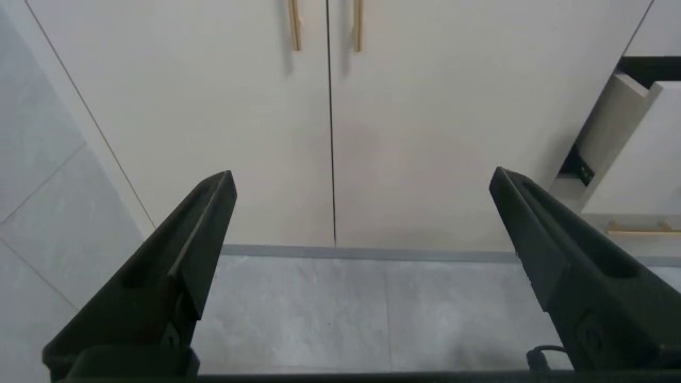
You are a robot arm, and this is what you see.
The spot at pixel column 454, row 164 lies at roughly 51.6 cm from the camera.
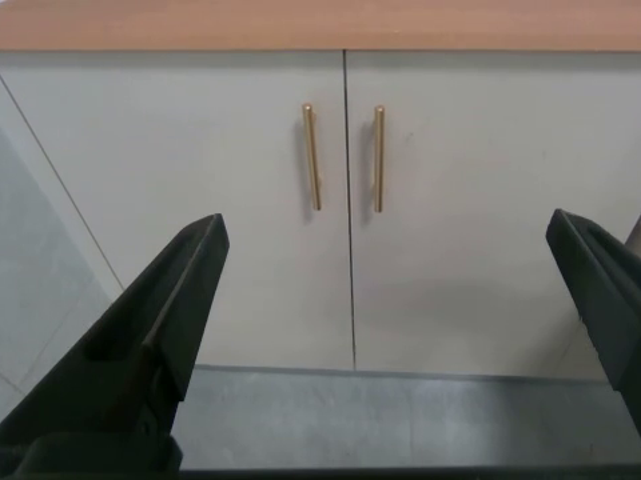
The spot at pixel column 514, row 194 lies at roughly 47.8 cm from the camera.
